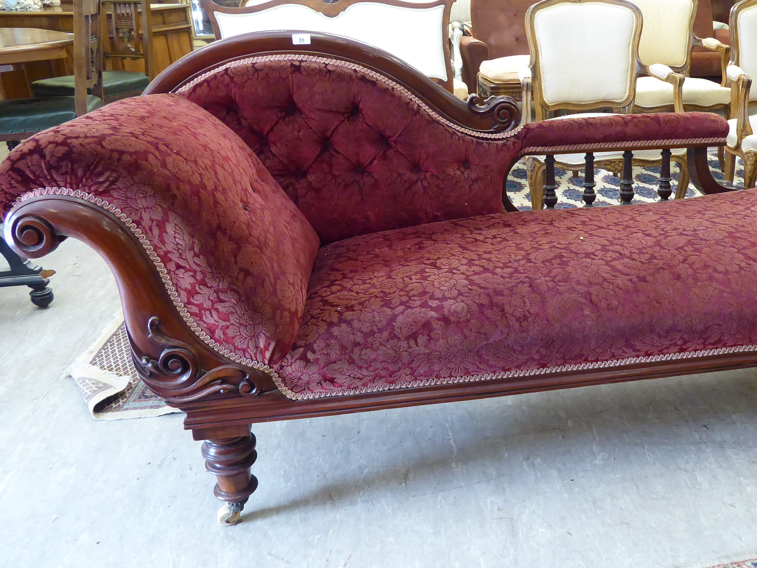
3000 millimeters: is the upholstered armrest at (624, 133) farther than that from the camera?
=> No
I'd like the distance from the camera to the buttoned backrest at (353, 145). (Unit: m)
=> ~1.842 meters
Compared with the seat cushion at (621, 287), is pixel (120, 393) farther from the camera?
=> Yes
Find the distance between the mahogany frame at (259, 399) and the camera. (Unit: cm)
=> ~146.0 centimeters
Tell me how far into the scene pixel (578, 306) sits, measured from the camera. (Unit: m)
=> ~1.505 meters
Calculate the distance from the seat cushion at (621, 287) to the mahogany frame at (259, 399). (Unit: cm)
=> ~68.1 centimeters
